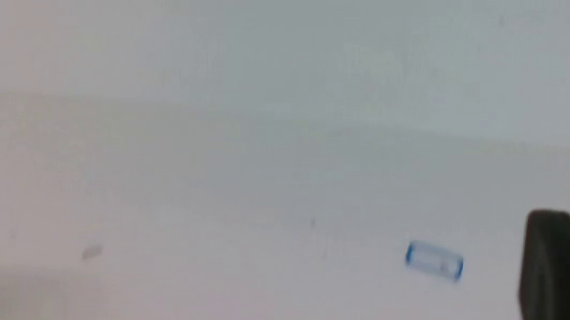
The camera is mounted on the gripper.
please estimate depth for the small blue-outlined label
Looks like 42.7 centimeters.
The small blue-outlined label: how long?
3.7 centimeters or so.
